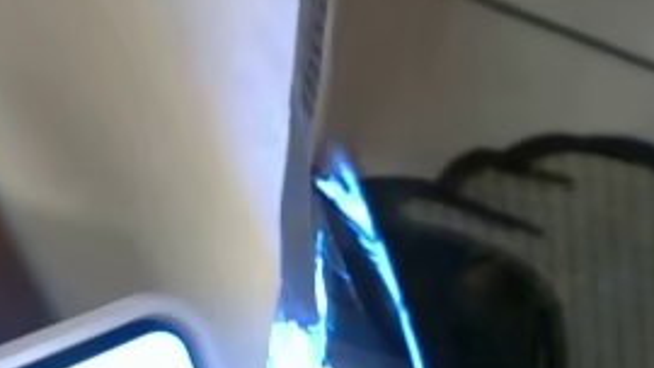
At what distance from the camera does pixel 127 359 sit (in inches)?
10.58

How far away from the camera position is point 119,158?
12.35 inches

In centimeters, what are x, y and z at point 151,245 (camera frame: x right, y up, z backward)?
(-6.7, -2.3, -32.0)

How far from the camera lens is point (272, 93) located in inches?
11.00

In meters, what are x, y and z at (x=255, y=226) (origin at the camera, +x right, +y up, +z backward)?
(-0.025, -0.015, -0.298)

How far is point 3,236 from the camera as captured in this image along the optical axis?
0.35 m

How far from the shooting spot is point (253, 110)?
284 millimetres

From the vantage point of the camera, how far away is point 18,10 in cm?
31.3

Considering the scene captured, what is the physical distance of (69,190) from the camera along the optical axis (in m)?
0.33

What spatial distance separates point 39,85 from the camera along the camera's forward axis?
31.9cm

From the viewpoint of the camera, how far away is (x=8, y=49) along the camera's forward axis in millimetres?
320
